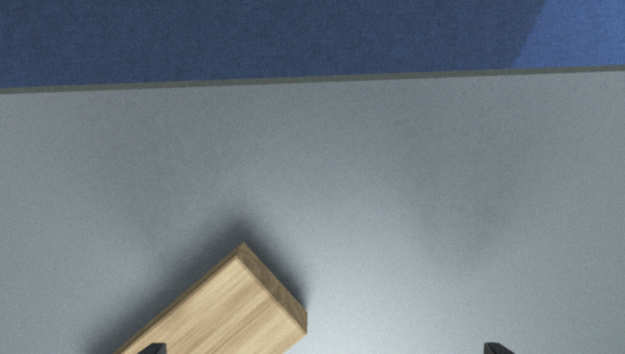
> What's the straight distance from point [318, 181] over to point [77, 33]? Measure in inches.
41.8 in
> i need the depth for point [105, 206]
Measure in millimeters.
135 mm
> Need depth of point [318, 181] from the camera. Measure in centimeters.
13.5 cm
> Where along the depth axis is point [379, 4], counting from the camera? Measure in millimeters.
1003 mm
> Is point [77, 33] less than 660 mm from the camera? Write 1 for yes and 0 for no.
0
